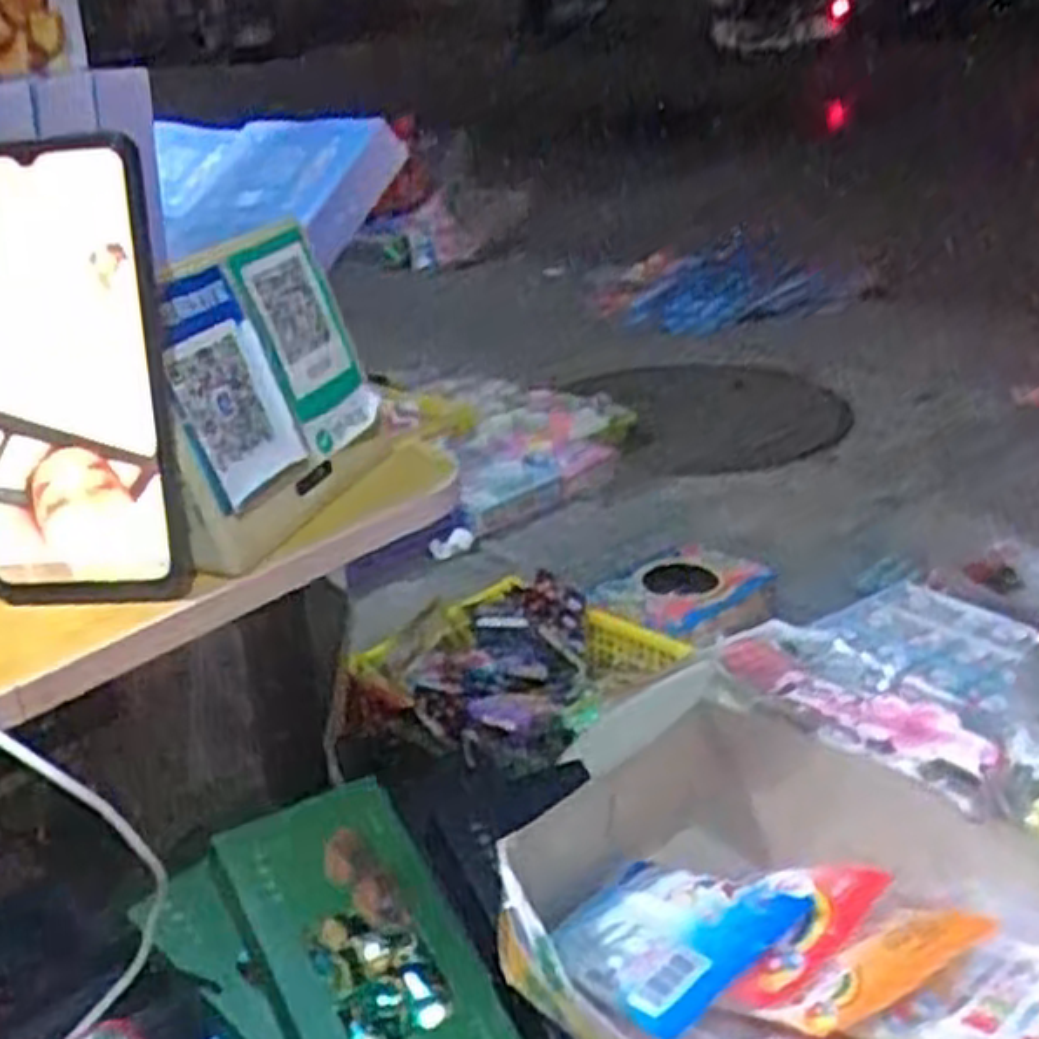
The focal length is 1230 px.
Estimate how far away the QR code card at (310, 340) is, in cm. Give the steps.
Endpoints: (261, 238), (353, 441)
Real size: about 9.7 cm
Apparent size = sqrt((353 - 261)^2 + (441 - 238)^2) = 223 px
Distance = focal length * real size / apparent size = 1230 * 9.7 / 223 = 53.5 cm
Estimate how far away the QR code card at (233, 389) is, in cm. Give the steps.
Endpoints: (174, 276), (263, 490)
Real size: about 9.1 cm
Apparent size = sqrt((263 - 174)^2 + (490 - 276)^2) = 232 px
Distance = focal length * real size / apparent size = 1230 * 9.1 / 232 = 48.2 cm
